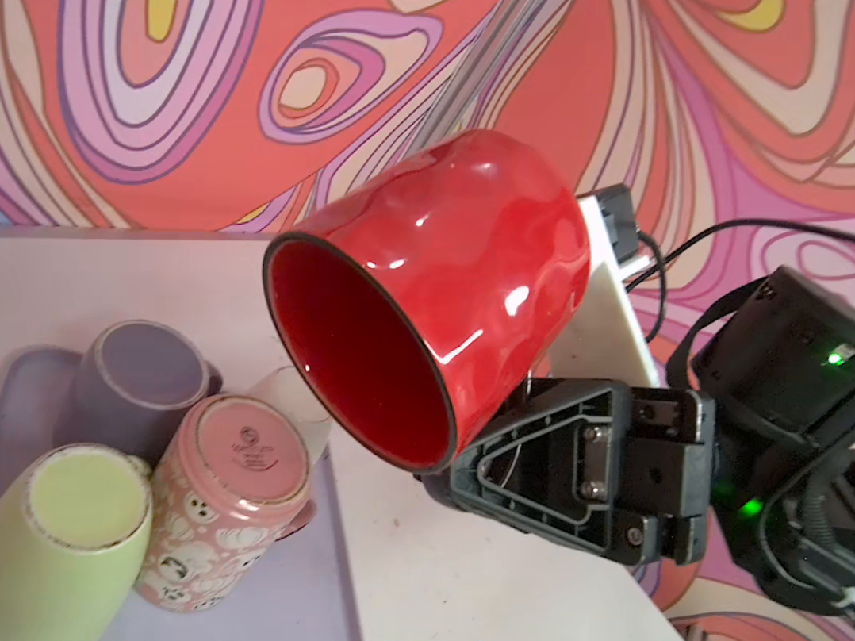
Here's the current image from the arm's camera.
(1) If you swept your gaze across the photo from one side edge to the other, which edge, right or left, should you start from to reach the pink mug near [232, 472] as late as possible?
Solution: right
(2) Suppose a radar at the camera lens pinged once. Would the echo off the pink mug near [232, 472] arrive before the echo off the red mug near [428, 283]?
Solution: no
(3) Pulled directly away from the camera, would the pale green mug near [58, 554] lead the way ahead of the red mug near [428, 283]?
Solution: yes
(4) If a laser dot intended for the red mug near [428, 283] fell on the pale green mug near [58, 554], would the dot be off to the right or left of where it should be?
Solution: left
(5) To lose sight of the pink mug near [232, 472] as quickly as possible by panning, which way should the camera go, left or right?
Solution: right
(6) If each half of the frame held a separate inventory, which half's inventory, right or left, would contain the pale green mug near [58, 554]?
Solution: left
